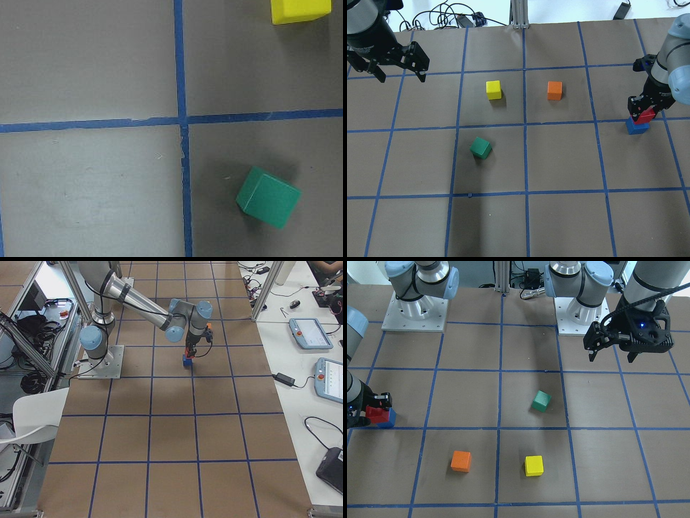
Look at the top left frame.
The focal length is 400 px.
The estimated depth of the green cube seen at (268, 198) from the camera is 44 cm.
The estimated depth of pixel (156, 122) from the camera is 49 cm.
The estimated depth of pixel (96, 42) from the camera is 47 cm.
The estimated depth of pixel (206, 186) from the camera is 50 cm.
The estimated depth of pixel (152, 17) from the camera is 47 cm.
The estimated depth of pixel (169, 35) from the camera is 47 cm.
